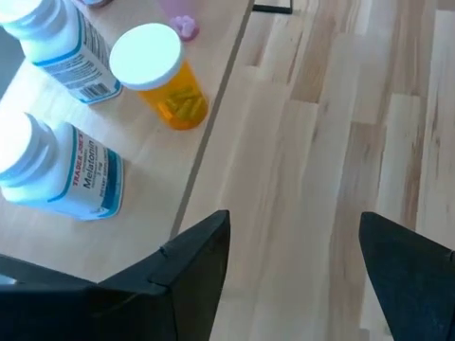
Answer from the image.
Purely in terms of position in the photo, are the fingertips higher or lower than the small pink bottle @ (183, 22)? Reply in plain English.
In the photo, the fingertips appear lower than the small pink bottle @ (183, 22).

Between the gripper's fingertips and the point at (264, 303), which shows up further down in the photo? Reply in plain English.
The point at (264, 303) is further down in the photo.

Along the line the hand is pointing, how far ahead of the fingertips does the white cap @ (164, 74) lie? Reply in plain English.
92 millimeters.

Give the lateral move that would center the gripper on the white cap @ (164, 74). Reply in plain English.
Around 74 millimeters left.

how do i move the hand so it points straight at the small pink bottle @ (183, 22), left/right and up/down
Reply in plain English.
Go 89 millimeters left and 88 millimeters up.

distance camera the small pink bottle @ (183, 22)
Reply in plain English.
264 millimeters or so.

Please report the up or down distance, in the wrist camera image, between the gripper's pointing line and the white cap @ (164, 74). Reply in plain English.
You need 49 millimeters up.

